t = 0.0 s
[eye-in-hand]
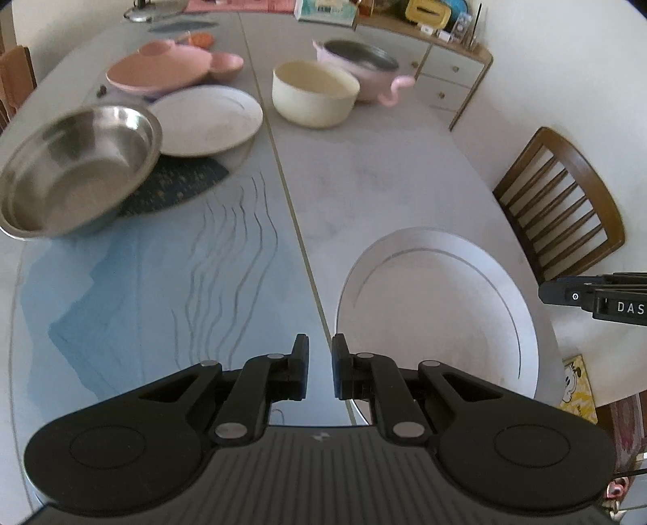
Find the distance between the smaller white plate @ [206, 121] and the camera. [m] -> 0.325 m
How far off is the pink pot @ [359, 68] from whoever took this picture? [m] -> 0.345 m
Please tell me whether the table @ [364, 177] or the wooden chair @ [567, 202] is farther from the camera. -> The wooden chair
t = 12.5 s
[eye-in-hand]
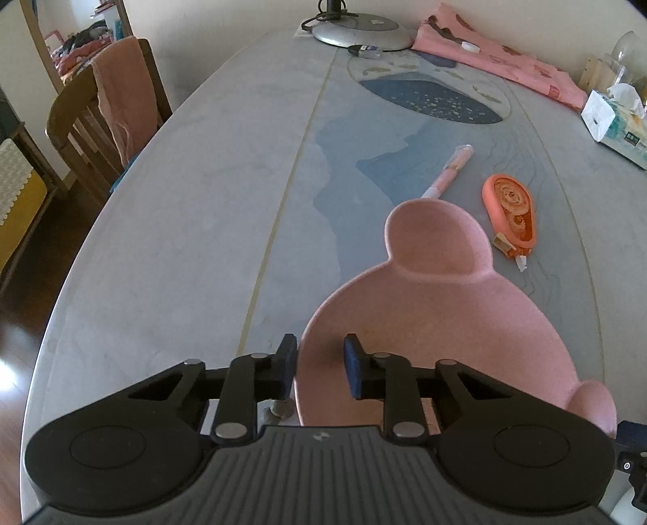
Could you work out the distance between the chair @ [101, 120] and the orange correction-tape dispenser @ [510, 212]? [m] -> 0.825 m
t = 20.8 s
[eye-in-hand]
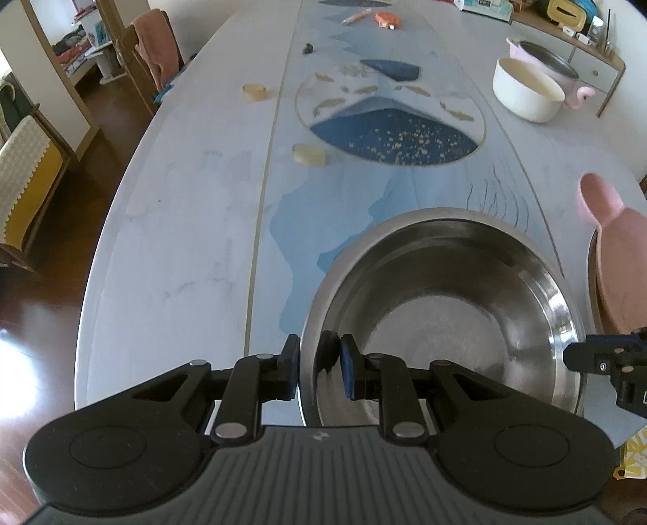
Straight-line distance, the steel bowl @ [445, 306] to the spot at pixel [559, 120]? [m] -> 0.422 m
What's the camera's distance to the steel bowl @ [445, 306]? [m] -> 0.180 m
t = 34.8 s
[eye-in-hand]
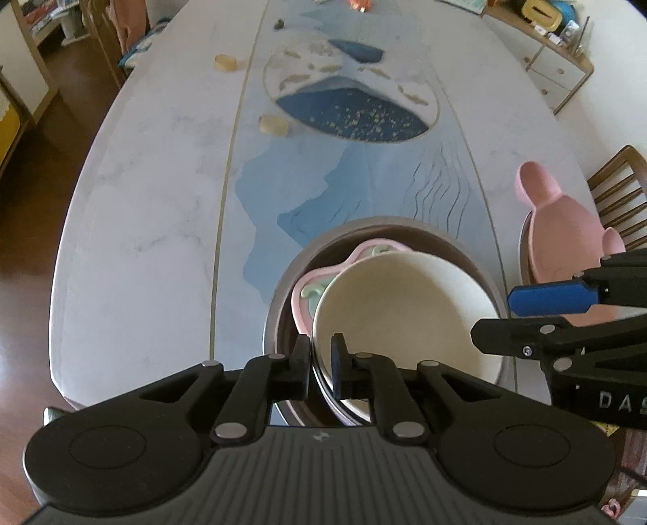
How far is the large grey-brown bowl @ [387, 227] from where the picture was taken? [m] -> 0.221 m
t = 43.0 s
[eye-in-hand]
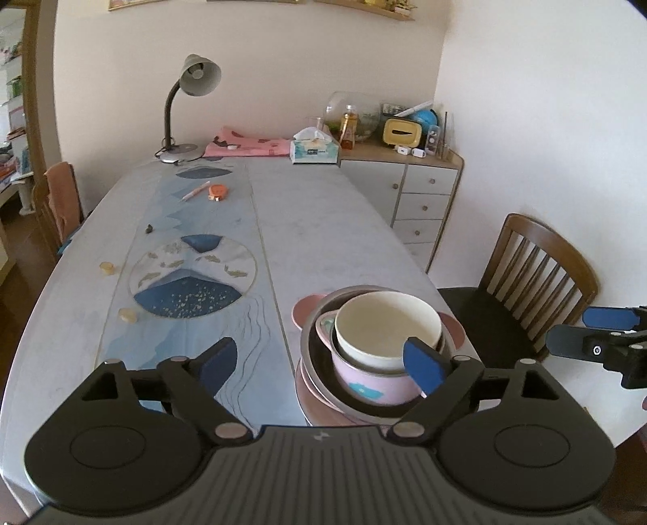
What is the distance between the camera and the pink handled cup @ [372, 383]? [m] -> 0.268 m
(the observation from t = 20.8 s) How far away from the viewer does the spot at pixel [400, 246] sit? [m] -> 0.168 m
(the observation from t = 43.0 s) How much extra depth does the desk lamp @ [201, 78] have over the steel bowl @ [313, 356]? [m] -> 0.481 m
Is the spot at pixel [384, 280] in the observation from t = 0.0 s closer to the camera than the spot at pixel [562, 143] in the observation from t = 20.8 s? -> Yes
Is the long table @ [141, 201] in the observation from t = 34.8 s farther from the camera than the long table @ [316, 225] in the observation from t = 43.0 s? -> No
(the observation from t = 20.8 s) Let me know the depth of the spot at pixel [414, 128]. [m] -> 0.307 m
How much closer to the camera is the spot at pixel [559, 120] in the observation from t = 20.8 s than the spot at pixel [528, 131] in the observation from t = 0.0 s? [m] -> 0.488 m
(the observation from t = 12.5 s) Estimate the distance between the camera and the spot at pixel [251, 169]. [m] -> 0.251 m
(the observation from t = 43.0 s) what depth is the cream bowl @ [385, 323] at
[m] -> 0.307 m
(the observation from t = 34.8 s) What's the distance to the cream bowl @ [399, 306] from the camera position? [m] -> 0.178 m
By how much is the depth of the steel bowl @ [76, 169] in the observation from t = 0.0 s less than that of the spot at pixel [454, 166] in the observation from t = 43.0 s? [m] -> 0.980 m
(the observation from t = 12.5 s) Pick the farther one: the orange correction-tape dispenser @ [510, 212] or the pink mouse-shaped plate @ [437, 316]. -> The orange correction-tape dispenser
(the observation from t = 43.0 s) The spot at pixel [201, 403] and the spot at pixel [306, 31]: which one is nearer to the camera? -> The spot at pixel [201, 403]
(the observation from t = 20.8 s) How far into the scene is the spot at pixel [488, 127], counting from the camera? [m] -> 0.310 m
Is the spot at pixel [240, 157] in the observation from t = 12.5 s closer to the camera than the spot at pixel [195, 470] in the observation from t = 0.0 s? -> No
